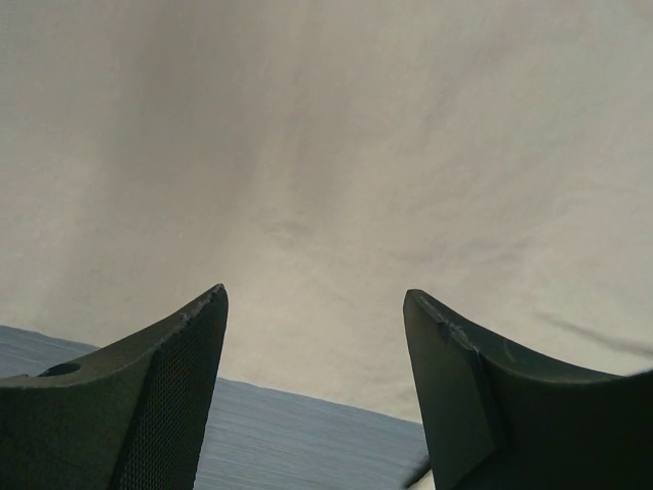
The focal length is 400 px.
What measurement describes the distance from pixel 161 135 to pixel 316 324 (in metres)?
0.16

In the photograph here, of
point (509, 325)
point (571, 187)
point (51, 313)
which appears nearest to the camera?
point (51, 313)

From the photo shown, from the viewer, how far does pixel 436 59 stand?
25.4 centimetres

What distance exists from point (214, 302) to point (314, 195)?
149mm

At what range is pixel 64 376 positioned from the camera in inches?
2.69

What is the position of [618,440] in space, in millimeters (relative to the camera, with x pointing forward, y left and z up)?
(49, -36, -24)

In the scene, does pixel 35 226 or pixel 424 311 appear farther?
pixel 35 226

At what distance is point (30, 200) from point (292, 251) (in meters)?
0.16

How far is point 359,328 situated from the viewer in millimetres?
301

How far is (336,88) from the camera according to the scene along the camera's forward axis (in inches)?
9.82

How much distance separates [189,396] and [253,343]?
18.9 cm

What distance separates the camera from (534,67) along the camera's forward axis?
26.6 cm

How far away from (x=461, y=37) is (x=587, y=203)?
0.16 meters

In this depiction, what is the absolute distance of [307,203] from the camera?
10.52 inches

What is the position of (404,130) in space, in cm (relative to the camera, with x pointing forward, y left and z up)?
(26.4, -5.1, 7.7)

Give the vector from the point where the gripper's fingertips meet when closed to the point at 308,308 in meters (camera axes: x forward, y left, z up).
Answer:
(0.140, 0.010, -0.026)

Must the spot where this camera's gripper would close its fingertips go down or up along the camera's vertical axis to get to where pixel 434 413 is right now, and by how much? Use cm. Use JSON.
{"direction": "down", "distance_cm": 2.9}

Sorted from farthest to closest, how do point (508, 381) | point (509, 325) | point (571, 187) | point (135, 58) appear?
point (509, 325), point (571, 187), point (135, 58), point (508, 381)

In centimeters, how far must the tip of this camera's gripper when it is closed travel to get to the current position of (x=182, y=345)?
6.1

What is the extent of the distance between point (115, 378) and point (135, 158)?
206mm

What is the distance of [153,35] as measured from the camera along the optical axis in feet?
0.74

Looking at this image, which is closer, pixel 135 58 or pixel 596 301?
pixel 135 58

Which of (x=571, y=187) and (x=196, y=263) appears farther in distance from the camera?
(x=571, y=187)

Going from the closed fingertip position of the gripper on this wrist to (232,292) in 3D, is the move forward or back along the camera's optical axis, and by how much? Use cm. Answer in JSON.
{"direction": "forward", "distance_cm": 12.7}

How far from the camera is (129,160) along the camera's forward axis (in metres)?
0.24

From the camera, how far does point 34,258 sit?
0.814 feet

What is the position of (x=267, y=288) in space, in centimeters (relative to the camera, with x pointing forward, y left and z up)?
(27.9, 4.2, -2.9)
